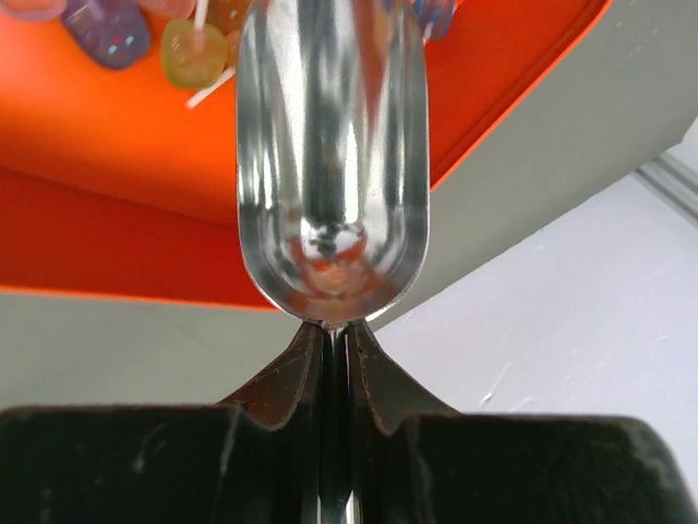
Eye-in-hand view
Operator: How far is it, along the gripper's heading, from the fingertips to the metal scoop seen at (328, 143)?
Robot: Close to 0.026 meters.
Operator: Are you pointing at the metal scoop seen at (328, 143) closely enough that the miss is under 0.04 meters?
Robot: No
